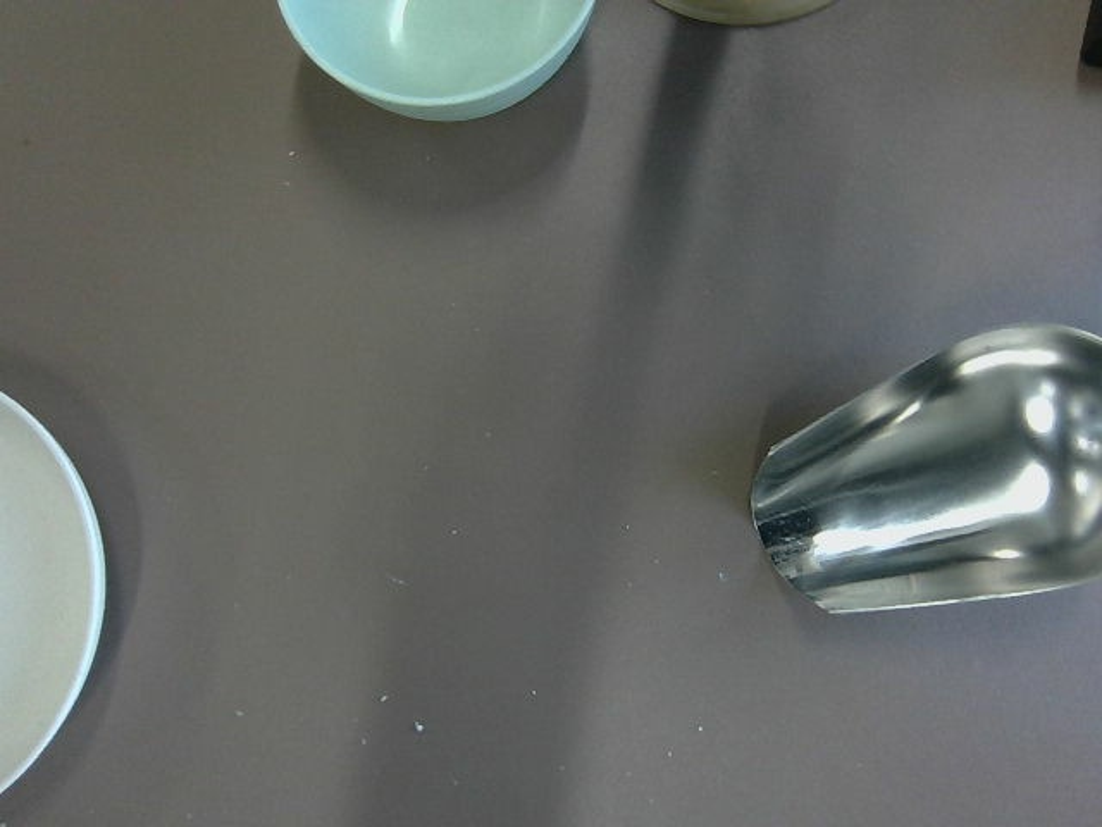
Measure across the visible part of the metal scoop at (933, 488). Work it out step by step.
Real size: about 9.9 cm
Edges: (918, 363), (947, 603)
Size in pixels = sqrt((947 - 918)^2 + (603 - 363)^2) = 242 px
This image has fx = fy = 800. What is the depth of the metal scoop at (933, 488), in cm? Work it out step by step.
Depth = focal length * real size / size in pixels = 800 * 9.9 / 242 = 32.7 cm
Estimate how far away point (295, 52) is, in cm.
37.6
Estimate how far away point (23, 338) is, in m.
0.373
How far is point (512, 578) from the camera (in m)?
0.346
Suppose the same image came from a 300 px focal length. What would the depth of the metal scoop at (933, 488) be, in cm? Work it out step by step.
Depth = focal length * real size / size in pixels = 300 * 9.9 / 242 = 12.3 cm
